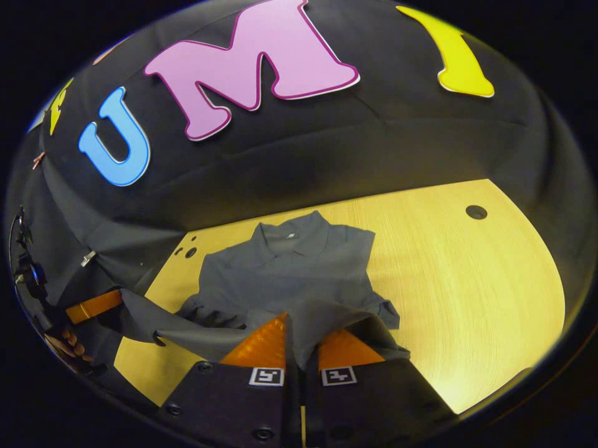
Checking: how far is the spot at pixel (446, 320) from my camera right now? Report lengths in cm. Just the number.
20
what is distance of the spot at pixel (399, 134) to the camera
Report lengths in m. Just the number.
0.34
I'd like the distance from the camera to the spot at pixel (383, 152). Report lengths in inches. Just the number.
15
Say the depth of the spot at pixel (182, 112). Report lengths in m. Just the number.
0.30
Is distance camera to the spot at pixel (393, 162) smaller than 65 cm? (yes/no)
yes
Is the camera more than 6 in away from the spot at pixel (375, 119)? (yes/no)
yes
